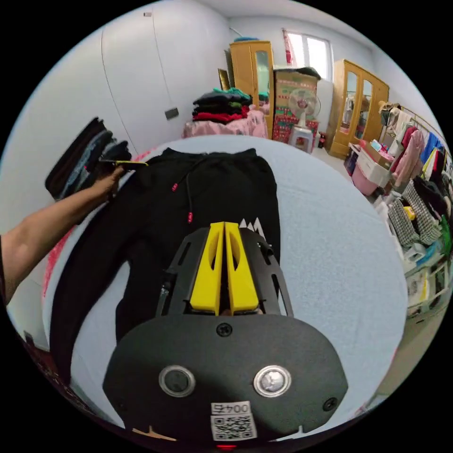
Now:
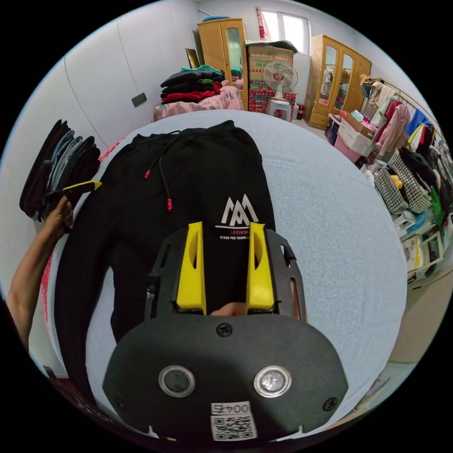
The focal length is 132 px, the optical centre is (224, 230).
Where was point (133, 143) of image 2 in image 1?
[163, 156]
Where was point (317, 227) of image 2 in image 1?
[319, 254]
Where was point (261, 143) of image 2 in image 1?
[278, 172]
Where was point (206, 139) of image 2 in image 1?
[230, 164]
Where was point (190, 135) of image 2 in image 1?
[216, 158]
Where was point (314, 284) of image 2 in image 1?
[310, 306]
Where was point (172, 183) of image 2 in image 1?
[195, 199]
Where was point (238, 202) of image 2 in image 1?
[250, 224]
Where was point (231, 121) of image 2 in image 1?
[254, 150]
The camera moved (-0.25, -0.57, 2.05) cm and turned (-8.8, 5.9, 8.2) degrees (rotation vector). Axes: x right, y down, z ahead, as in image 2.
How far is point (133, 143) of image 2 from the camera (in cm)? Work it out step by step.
In image 1: (163, 156)
Lens distortion: too large to triangulate
Estimated depth ≈ 23.7 cm
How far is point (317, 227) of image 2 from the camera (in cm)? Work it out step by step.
In image 1: (319, 254)
Lens distortion: too large to triangulate
Estimated depth ≈ 13.3 cm
